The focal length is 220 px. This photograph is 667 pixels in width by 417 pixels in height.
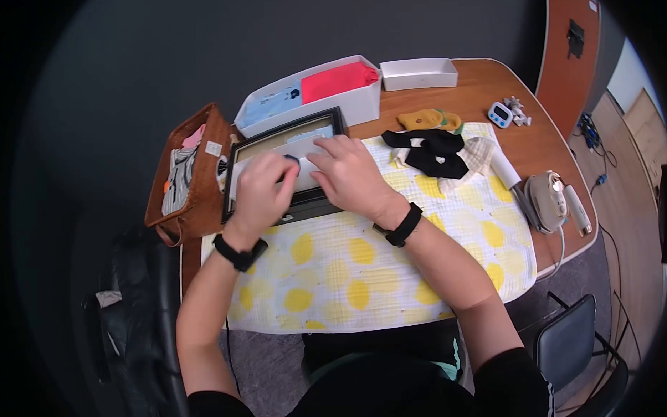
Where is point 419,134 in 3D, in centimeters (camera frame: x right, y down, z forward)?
(20.4, -17.9, 47.8)

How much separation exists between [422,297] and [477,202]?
9.28 inches

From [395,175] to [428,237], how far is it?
226 millimetres

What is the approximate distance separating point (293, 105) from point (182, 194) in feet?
1.37

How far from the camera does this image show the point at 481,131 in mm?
455

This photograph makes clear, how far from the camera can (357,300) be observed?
41.2 cm

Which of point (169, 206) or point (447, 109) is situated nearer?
point (447, 109)

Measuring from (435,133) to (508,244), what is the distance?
0.30m

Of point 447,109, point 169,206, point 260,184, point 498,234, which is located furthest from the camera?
point 169,206

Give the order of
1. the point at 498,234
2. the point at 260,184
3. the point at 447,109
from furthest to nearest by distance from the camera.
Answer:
the point at 447,109, the point at 498,234, the point at 260,184

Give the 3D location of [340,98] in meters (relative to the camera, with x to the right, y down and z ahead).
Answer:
(0.016, -0.274, 0.499)

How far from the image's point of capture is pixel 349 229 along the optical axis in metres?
0.47

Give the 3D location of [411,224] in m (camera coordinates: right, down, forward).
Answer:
(0.111, 0.023, 0.300)

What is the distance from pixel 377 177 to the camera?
1.050 feet

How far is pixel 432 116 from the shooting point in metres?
0.47

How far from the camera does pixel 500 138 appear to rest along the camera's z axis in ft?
1.41

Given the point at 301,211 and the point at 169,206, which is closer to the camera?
the point at 301,211

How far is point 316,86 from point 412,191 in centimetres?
39.3

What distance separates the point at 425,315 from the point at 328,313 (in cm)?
19.7

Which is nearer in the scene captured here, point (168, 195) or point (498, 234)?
point (498, 234)

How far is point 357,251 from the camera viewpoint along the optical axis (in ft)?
1.47

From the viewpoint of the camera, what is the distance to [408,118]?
0.51m

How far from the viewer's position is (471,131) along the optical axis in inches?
18.21
